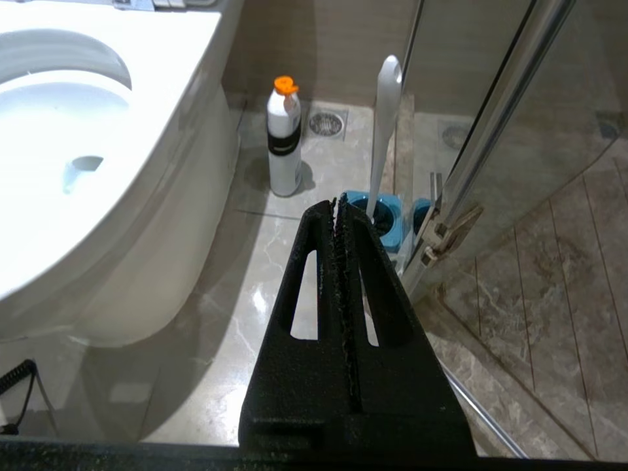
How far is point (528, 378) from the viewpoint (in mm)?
701

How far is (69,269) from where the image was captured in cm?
37.8

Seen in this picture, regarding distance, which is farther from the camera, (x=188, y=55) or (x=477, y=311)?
(x=477, y=311)

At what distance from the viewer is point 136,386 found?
693 mm

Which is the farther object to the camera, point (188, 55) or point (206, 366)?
point (206, 366)

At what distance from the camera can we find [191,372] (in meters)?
0.706

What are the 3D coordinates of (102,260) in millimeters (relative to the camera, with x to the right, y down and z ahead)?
(-224, 26, 427)

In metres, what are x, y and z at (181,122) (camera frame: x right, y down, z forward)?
(-0.157, -0.133, 0.482)

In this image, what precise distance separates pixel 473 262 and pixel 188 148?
0.564 metres

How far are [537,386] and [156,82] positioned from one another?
0.722m

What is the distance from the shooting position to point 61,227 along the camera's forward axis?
1.234 feet

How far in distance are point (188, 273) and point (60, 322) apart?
0.294 metres

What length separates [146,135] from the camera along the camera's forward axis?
444 millimetres

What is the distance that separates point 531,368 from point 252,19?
86.5 cm

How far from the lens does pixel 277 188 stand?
2.895 feet

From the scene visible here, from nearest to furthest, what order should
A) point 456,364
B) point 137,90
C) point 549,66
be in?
point 549,66 → point 137,90 → point 456,364

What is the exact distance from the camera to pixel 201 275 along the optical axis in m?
0.799

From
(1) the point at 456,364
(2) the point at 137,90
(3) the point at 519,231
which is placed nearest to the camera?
(2) the point at 137,90

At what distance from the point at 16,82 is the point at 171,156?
0.296 metres

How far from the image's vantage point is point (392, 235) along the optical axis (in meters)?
0.660

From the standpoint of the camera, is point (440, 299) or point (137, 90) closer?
point (137, 90)

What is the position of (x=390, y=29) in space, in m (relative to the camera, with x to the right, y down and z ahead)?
(0.155, -0.429, 0.880)

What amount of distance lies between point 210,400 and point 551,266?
0.669 metres
